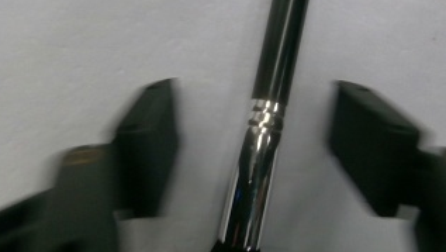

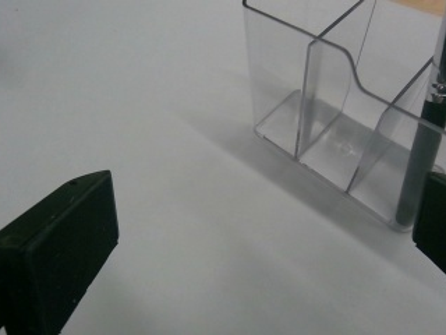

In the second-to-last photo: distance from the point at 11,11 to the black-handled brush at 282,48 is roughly 3.5in
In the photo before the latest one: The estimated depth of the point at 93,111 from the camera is 4.1in.
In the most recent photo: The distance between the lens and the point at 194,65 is 11.1in.
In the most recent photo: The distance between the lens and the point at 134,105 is 10.5in.
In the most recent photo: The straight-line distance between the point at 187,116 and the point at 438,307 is 8.2in.
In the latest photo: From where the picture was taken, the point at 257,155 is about 8.7in away.
